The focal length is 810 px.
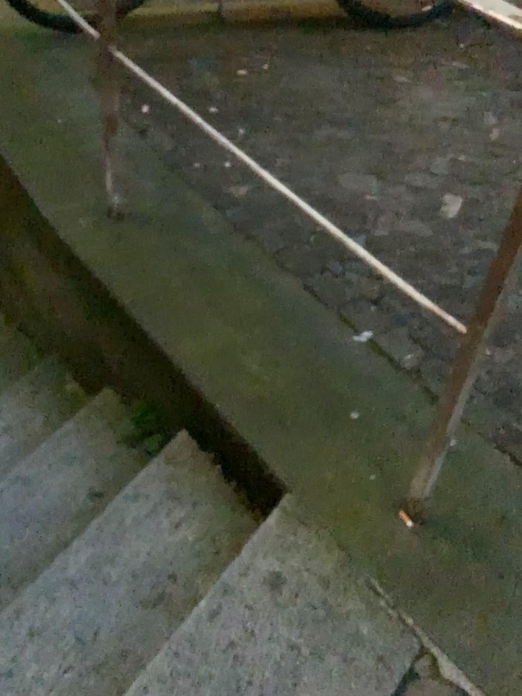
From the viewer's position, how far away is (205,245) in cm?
201

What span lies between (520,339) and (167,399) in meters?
0.83

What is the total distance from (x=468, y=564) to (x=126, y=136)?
145 centimetres

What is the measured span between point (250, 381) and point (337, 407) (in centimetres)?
19

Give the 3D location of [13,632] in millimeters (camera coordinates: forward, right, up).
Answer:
(1485, -449, -514)

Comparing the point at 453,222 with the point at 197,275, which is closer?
the point at 197,275

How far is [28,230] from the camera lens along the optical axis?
2.40m

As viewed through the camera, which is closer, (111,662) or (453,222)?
(111,662)

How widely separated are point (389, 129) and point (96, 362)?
1.14 m

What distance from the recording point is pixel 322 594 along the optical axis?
139 cm

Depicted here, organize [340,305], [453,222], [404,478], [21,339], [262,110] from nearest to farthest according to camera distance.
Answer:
[404,478] < [340,305] < [453,222] < [262,110] < [21,339]

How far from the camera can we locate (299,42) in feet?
9.37

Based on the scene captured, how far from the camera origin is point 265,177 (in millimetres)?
1448

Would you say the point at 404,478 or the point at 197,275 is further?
the point at 197,275

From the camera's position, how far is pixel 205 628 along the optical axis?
133 centimetres

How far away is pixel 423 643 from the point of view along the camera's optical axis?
134cm

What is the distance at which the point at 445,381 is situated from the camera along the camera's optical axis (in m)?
1.28

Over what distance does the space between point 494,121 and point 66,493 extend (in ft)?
5.70

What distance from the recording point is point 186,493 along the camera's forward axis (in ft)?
5.63

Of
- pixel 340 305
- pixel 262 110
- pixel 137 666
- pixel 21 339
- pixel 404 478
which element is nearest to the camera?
pixel 137 666

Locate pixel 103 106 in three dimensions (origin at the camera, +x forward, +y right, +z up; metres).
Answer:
(2.37, -0.47, 0.73)

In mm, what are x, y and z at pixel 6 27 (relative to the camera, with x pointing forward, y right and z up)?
(2740, -896, 1127)

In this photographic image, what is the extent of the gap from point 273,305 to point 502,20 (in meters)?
1.00
